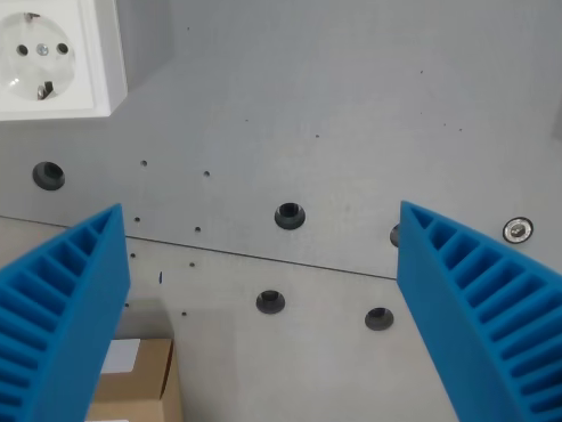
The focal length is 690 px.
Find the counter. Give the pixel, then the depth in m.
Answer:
[348,86], 0.374 m

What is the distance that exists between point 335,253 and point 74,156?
16.3cm

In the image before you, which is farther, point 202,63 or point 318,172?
point 318,172

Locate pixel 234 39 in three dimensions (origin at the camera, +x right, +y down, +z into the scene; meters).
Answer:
(-0.024, -0.090, 0.361)

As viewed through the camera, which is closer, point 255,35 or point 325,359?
point 255,35

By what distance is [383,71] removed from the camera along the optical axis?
371mm

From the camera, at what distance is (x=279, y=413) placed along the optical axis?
18.50 inches

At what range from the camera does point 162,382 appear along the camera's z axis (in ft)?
1.305

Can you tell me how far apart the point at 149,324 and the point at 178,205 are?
3.41 inches

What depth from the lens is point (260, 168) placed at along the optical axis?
393 mm

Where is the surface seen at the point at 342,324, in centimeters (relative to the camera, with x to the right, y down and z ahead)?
(3.9, 7.2, 44.0)

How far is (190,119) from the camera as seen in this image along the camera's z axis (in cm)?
37.9

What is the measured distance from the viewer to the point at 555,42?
1.204 ft

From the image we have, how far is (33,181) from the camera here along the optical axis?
394mm

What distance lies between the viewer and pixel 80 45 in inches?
12.28

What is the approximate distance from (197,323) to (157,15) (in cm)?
19.1

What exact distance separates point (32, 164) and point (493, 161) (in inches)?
10.25
